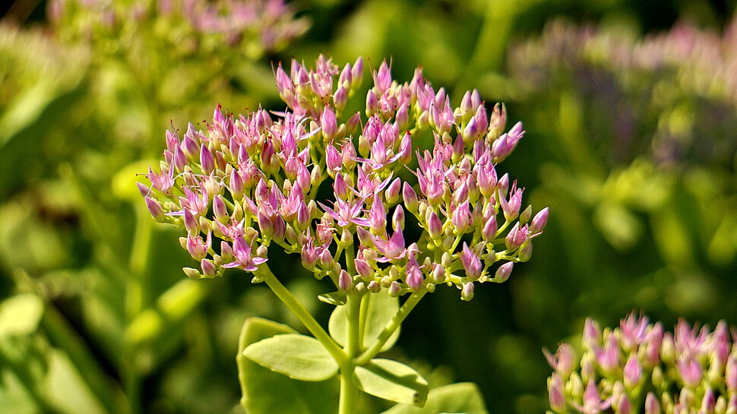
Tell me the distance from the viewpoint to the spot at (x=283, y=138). 324 millimetres
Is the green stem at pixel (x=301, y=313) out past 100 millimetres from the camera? Yes
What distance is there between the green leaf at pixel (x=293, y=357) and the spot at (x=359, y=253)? 32 millimetres
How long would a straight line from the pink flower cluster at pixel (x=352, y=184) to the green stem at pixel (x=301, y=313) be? 35 millimetres
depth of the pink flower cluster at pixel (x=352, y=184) 321 millimetres
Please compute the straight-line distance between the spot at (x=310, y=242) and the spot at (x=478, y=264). 41 millimetres
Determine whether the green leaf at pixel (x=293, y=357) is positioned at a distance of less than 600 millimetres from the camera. Yes
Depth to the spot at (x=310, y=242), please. 313 millimetres
